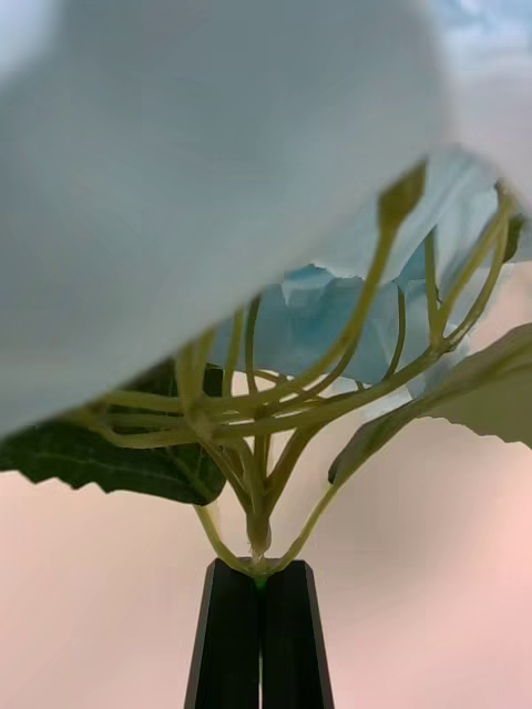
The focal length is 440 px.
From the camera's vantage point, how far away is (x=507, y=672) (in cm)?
30.4

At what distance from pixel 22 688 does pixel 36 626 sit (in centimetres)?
3.4

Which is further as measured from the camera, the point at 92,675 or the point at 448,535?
the point at 448,535

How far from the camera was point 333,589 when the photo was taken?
0.271m

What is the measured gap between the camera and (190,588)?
0.824 ft

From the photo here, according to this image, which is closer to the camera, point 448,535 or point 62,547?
point 62,547

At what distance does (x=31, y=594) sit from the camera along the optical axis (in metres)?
0.232

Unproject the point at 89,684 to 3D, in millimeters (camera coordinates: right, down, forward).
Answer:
(-98, 186, 242)

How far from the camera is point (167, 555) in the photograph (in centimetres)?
24.8

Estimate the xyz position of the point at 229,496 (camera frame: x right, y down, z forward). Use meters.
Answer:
(-0.020, 0.083, 0.254)

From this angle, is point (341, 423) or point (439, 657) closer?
point (341, 423)

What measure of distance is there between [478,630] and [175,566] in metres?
0.216

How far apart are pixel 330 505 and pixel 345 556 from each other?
35 mm

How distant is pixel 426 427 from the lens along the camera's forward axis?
0.918ft

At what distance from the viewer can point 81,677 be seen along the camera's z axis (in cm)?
24.0

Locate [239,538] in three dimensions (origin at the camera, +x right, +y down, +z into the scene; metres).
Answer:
(-0.014, 0.109, 0.255)

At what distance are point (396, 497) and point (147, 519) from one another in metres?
0.154

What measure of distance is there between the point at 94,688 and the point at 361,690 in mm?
166

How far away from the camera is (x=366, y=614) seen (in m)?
0.277

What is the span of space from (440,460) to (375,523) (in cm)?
5.9

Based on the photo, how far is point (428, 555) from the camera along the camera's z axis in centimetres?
28.5
